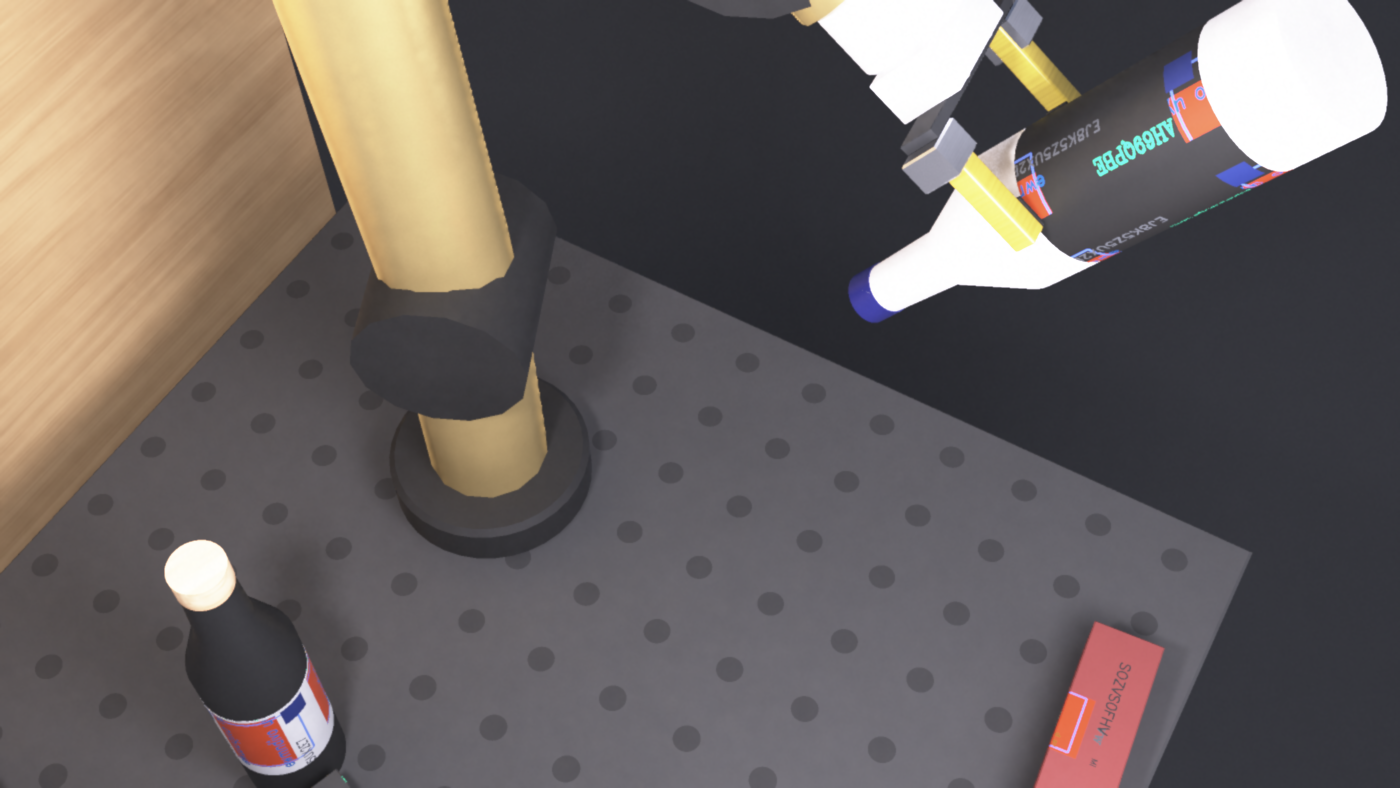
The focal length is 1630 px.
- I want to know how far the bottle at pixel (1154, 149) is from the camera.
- 72.8 cm
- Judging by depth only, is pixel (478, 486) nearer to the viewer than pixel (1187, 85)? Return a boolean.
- false
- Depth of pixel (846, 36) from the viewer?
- 76.4 cm
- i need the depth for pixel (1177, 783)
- 176.5 cm
